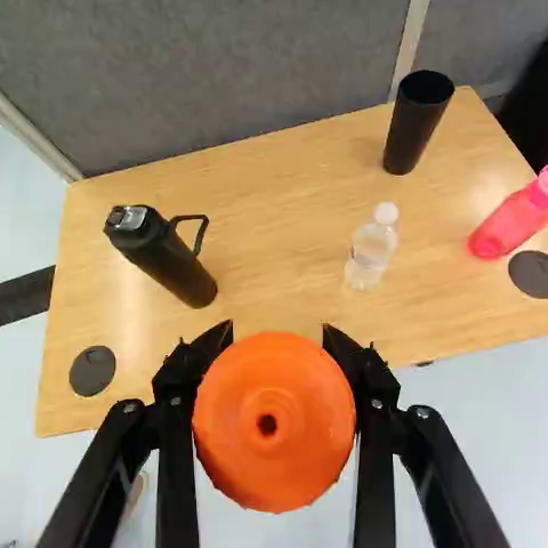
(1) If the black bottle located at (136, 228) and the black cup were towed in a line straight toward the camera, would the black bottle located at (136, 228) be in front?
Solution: yes
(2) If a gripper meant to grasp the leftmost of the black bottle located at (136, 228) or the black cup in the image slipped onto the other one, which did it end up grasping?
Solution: the black cup
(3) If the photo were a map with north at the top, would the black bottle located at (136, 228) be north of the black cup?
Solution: no
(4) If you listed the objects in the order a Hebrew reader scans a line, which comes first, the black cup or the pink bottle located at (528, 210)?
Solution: the pink bottle
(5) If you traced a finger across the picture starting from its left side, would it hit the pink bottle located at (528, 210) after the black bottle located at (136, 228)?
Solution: yes
